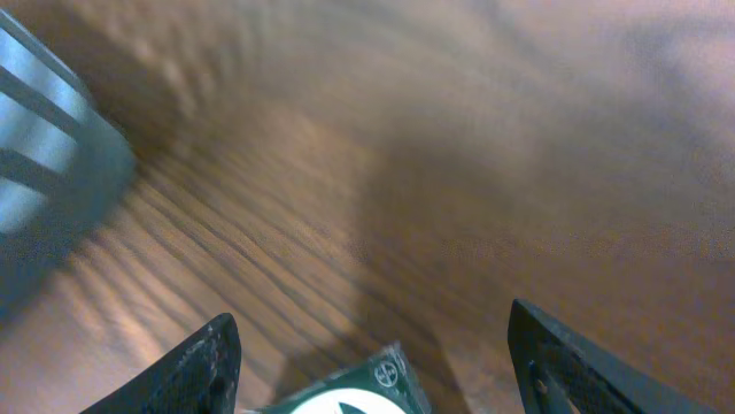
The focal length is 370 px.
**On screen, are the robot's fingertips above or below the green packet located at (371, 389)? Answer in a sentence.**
In the picture, the robot's fingertips are above the green packet located at (371, 389).

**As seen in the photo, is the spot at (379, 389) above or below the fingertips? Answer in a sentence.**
The spot at (379, 389) appears below the fingertips in the photo.

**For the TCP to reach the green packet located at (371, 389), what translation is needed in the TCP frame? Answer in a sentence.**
To bring the fingertips to the green packet located at (371, 389), the gripper must move 0.3 cm to the right, 3.7 cm down and 1.6 cm forward.

